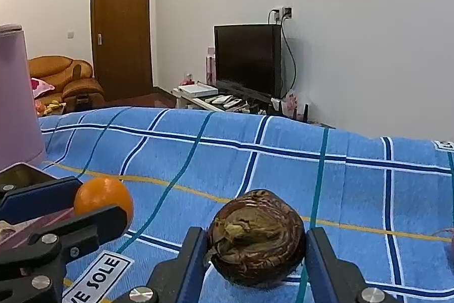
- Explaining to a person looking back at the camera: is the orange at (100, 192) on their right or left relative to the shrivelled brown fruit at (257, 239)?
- Right
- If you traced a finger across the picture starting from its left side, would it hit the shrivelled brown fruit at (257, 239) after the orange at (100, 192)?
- Yes
